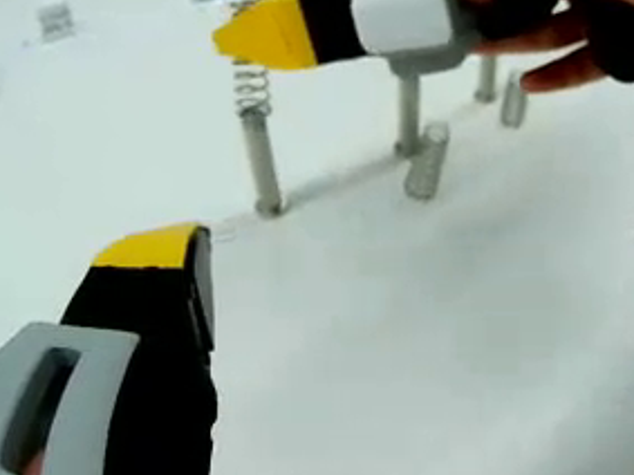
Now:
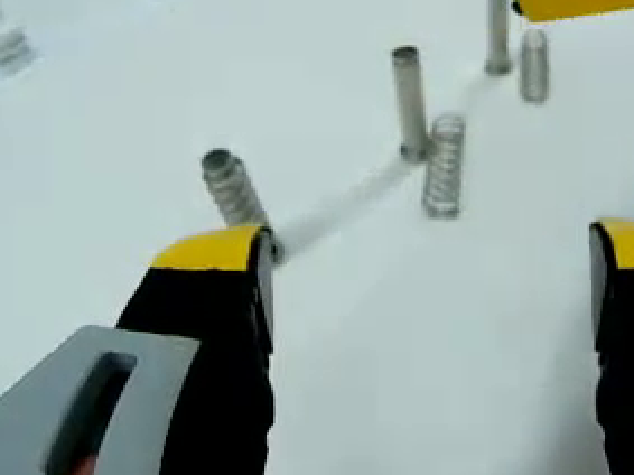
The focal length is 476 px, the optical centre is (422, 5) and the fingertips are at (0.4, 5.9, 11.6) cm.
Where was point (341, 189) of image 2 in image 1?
[341, 166]
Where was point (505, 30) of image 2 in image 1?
[494, 67]
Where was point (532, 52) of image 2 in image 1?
[514, 88]
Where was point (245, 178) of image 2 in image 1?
[268, 139]
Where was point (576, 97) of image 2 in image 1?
[549, 126]
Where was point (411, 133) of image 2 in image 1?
[405, 134]
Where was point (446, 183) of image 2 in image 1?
[427, 177]
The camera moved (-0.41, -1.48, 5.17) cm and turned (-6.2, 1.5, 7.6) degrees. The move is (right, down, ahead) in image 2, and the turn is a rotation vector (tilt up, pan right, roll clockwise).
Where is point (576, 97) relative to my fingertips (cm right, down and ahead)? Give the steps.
In image 1: (549, 126)
Lens distortion: small
Corrected for the turn = (549, 126) rotated by (6.2, -1.5, -7.6) degrees = (545, 56)
Shift in y = 56 - 97 = -41 px
Pixels from centre = 56 - 5 = 51 px
Depth = (focal length × move down - pixels from centre × move ahead) / shift = (476 × (-1.48) - 51 × 5.17) / (-41) = (-704.48 - 263.67) / (-41) = -968.15 / (-41) = 23.6 cm
Right of the camera ≈ 8.0 cm
Down from the camera ≈ 4.8 cm
Offset = (right, down, depth) - fingertips = (8.0, 4.8, 23.6) - (0.4, 5.9, 11.6) = (7.6, -1.1, 12.0) cm
Between the fingers? no
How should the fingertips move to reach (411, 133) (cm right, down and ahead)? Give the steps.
In image 1: (405, 134)
Lens distortion: small
Corrected for the turn = (405, 134) rotated by (6.2, -1.5, -7.6) degrees = (407, 82)
Shift in y = 82 - 133 = -51 px
Pixels from centre = 82 - 5 = 77 px
Depth = (focal length × move down - pixels from centre × move ahead) / shift = (476 × (-1.48) - 77 × 5.17) / (-51) = (-704.48 - 398.09) / (-51) = -1102.57 / (-51) = 21.6 cm
Right of the camera ≈ -0.5 cm
Down from the camera ≈ 6.0 cm
Offset = (right, down, depth) - fingertips = (-0.5, 6.0, 21.6) - (0.4, 5.9, 11.6) = (-0.9, 0.1, 10.0) cm
Between the fingers? no
